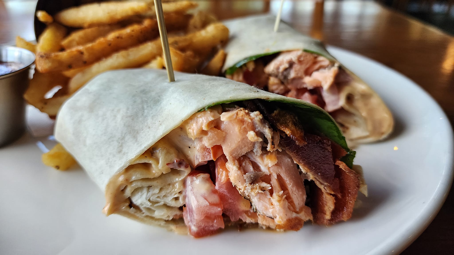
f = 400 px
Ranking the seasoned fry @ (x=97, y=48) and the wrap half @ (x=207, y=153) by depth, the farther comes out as the seasoned fry.
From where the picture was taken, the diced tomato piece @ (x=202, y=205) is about 14.4 cm away.
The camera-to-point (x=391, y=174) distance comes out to 16.3 cm.
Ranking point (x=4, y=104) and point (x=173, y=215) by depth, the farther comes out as point (x=4, y=104).
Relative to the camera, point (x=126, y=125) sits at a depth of 14.7 cm.
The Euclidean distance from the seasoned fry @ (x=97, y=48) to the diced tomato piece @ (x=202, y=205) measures 10.0 cm.
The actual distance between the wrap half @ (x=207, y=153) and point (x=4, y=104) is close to 11.8 cm.
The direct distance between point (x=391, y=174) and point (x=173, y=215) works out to 9.0 cm.
